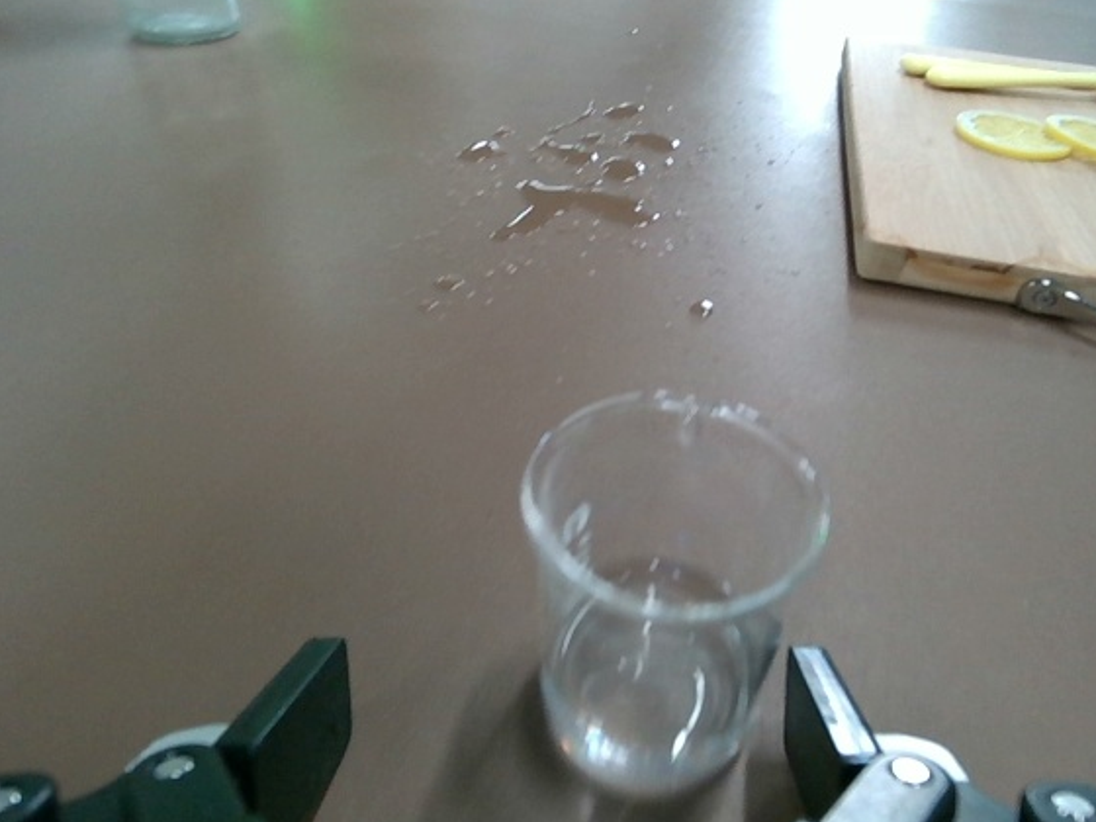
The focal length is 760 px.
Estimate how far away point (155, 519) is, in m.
0.185
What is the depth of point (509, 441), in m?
0.214
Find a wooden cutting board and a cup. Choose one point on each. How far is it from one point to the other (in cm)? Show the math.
Wooden cutting board: at (959, 218), depth ≈ 30.5 cm
Cup: at (678, 519), depth ≈ 19.5 cm
Gap across the image ≈ 15.9 cm
Depth gap = 30.5 − 19.5 = 11.0 cm
Total distance = √(gap across the image² + depth gap²) = √(15.9² + 11.0²) = 19.3 cm
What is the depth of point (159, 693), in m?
0.150
